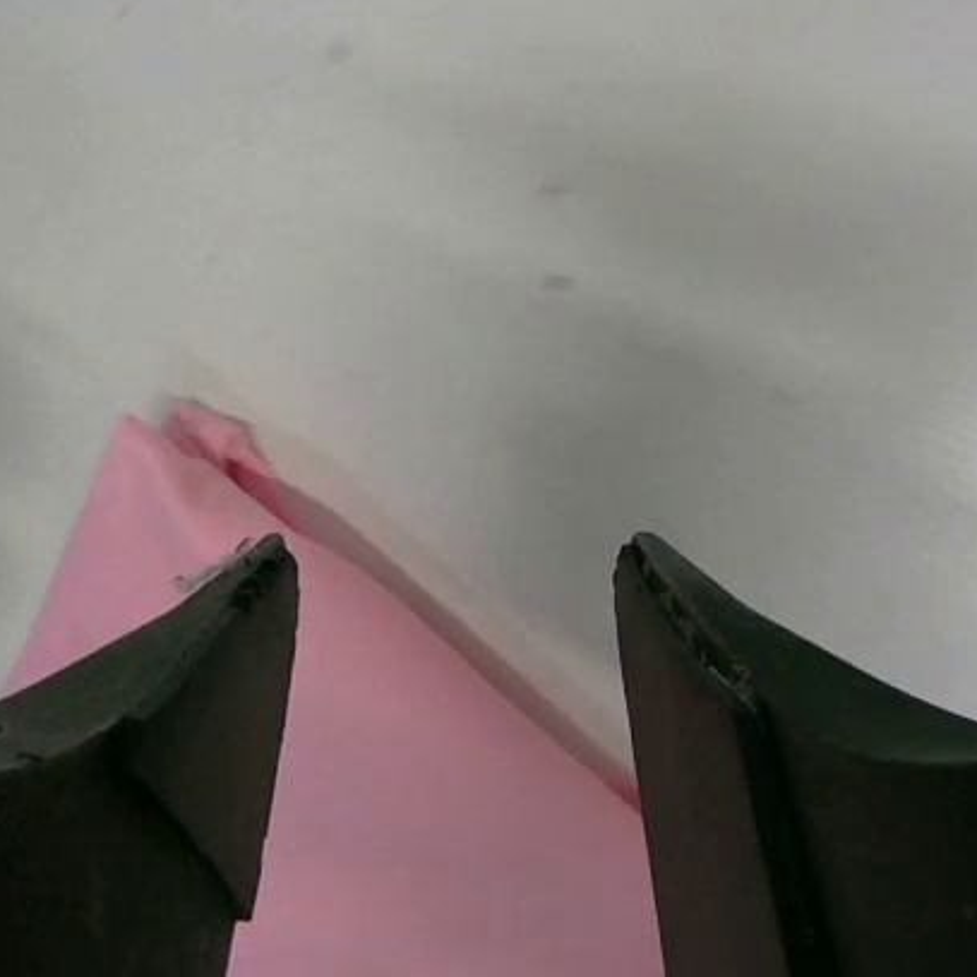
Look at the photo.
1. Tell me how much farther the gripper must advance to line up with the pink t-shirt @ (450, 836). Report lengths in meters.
~0.016 meters.
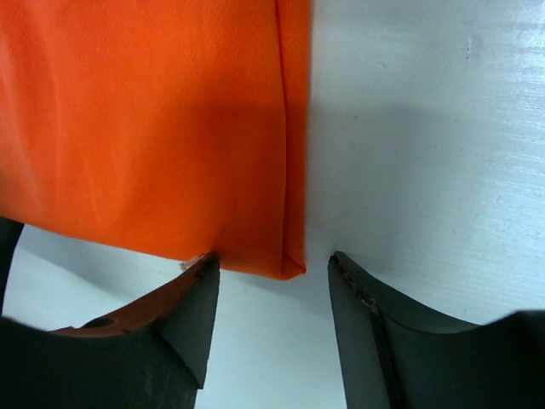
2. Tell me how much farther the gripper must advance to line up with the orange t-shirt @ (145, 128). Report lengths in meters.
~0.039 meters.
